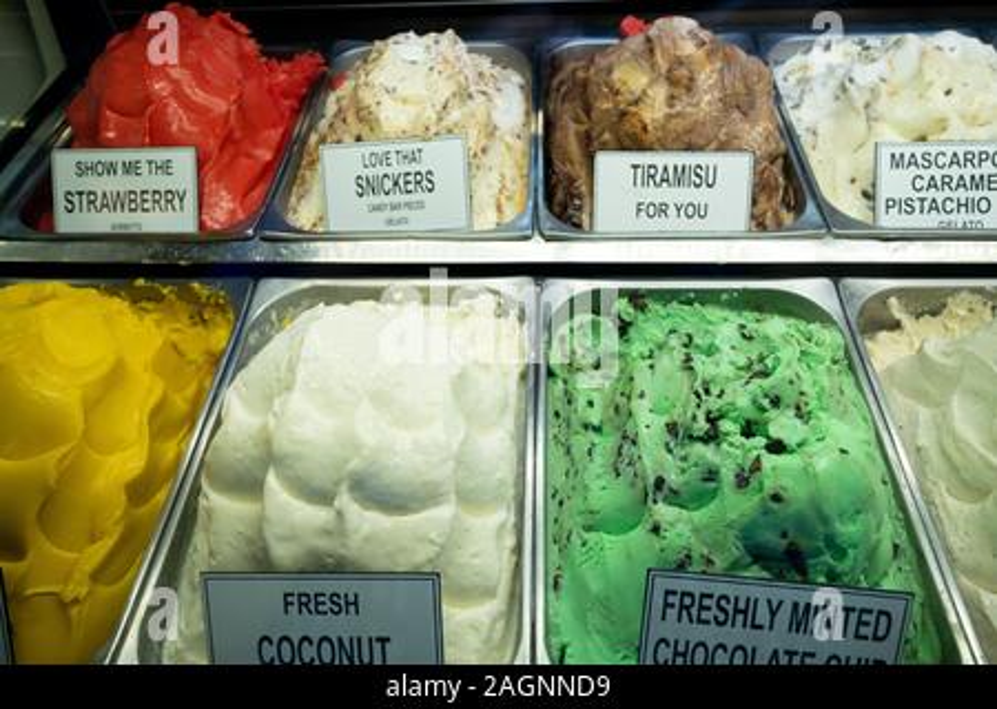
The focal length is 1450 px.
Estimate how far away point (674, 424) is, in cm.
64.5
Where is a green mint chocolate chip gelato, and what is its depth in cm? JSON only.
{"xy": [710, 468], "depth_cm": 62.0}
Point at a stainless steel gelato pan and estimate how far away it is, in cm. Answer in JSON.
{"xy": [738, 298], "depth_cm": 73.1}
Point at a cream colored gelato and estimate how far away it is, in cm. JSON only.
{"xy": [375, 464], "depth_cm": 59.6}
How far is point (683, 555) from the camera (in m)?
0.613
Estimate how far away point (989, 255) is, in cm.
71.4
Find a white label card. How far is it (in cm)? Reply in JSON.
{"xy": [767, 623], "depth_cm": 55.6}
